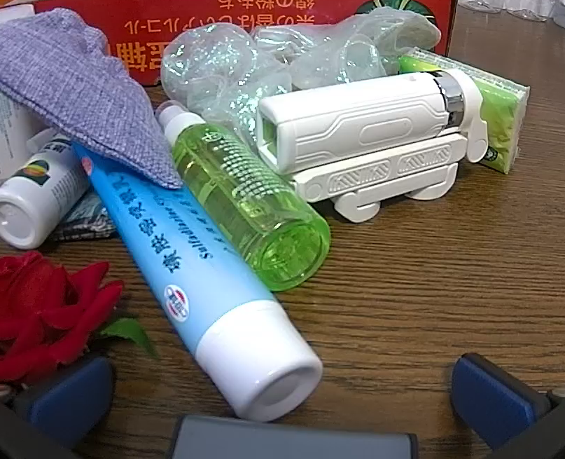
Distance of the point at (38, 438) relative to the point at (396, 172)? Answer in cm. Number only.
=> 17.4
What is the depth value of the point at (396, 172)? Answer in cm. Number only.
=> 21.1
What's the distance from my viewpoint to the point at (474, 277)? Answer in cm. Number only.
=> 19.1
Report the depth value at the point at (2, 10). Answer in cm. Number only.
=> 23.3
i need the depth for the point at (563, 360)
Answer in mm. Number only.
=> 157
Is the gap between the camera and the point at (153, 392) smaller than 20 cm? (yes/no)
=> Yes.
